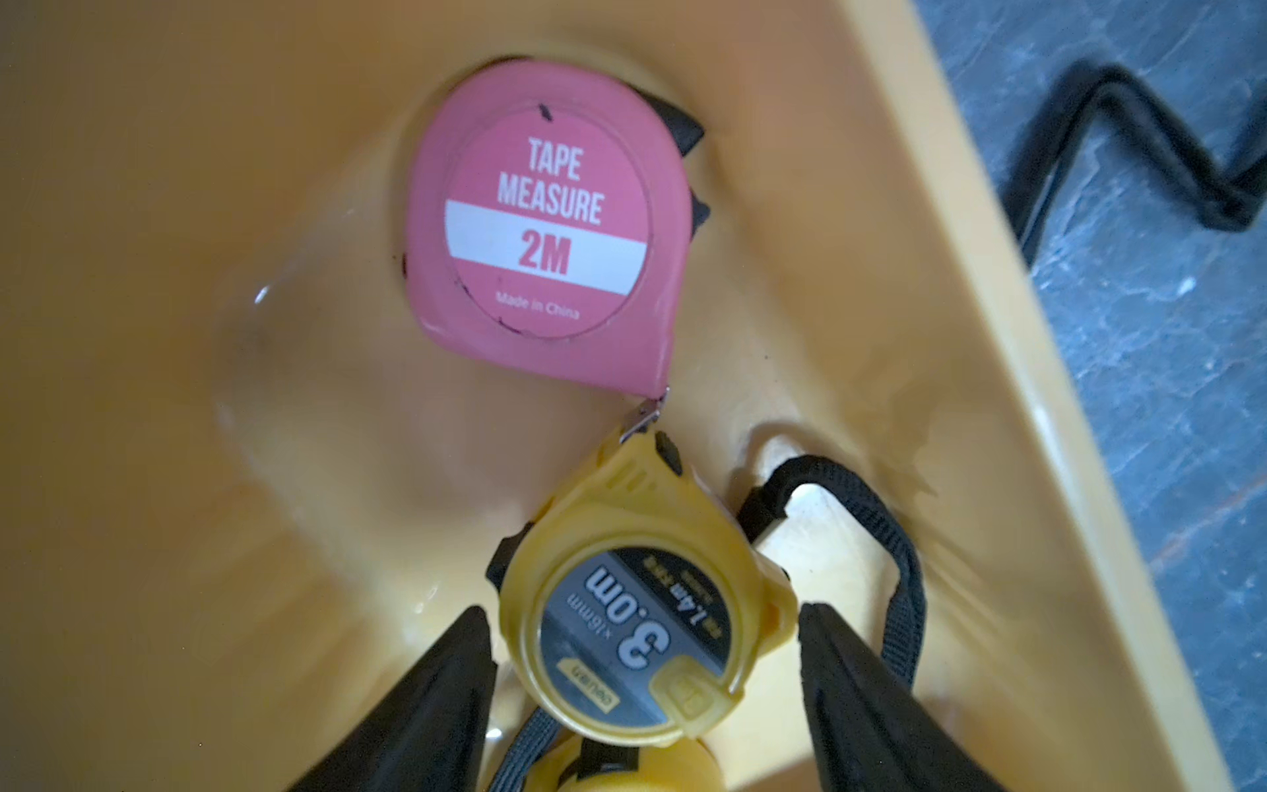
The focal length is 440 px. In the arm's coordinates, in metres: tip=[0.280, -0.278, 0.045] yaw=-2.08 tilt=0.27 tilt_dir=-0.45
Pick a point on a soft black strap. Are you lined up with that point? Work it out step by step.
Soft black strap: at (820, 471)
Going straight down, the gripper lands at: (639, 634)
Offset right in the picture ~ 0.046 m
Offset up in the picture ~ 0.024 m
Picture right, in the arm's axes = (cos(yaw), sin(yaw)) = (cos(-2.08), sin(-2.08)) = (-0.487, -0.873)
Picture up, in the arm's axes = (-sin(yaw), cos(yaw)) = (0.873, -0.487)
Move = offset right * picture right + offset up * picture up = 0.046 * (-0.487, -0.873) + 0.024 * (0.873, -0.487) = (-0.001, -0.052) m
Goal = tip + move = (0.280, -0.278) + (-0.001, -0.052) = (0.279, -0.330) m
Distance to move = sqrt((-0.001)**2 + (-0.052)**2) = 0.052 m
Lined up (within 0.02 m)? 0.052 >= 0.02, so no
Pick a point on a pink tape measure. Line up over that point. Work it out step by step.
Pink tape measure: at (556, 212)
Going straight down, the gripper lands at: (639, 634)
Offset right in the picture ~ -0.016 m
Offset up in the picture ~ 0.082 m
Picture right, in the arm's axes = (cos(yaw), sin(yaw)) = (cos(-2.08), sin(-2.08)) = (-0.487, -0.873)
Picture up, in the arm's axes = (-sin(yaw), cos(yaw)) = (0.873, -0.487)
Move = offset right * picture right + offset up * picture up = -0.016 * (-0.487, -0.873) + 0.082 * (0.873, -0.487) = (0.079, -0.026) m
Goal = tip + move = (0.280, -0.278) + (0.079, -0.026) = (0.359, -0.304) m
Distance to move = sqrt(0.079**2 + (-0.026)**2) = 0.083 m
Lined up to begin with (within 0.02 m)? 0.083 >= 0.02, so no
